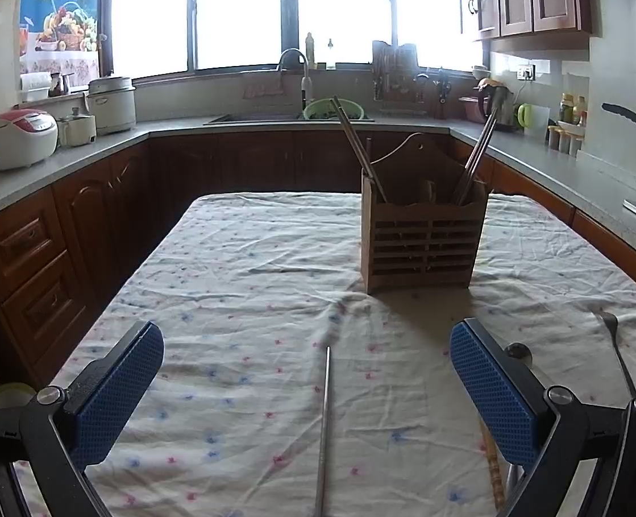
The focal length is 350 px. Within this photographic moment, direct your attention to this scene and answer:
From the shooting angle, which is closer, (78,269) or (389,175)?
(389,175)

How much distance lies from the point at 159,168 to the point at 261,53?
3.364 ft

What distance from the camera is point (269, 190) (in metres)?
1.559

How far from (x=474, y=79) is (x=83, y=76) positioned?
8.122 ft

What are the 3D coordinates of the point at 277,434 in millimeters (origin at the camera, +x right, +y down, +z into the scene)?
(-30, 138, 248)

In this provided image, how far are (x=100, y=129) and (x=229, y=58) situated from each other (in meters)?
0.972

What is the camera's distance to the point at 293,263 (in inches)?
18.96

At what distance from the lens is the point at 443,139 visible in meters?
1.411

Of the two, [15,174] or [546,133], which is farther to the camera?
[546,133]

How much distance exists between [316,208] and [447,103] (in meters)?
1.462

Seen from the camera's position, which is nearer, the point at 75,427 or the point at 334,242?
the point at 75,427

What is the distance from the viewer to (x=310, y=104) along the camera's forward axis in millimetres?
1665

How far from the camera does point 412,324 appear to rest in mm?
367

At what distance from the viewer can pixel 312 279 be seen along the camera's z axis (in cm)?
44.6

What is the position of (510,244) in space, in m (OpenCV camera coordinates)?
(0.323, -0.016, 0.525)

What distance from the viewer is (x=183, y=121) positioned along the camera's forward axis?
169.9cm

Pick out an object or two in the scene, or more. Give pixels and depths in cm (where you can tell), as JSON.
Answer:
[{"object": "wooden slatted utensil holder", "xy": [424, 238], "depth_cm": 39.1}, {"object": "cloth-covered table", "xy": [229, 280], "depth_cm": 44.2}, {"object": "metal chopstick", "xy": [321, 462], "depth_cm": 22.5}, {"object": "sink", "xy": [286, 117]}, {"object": "metal fork", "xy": [619, 351]}, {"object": "rice cooker", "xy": [17, 138], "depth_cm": 80.0}]

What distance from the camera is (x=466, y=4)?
1.446 m
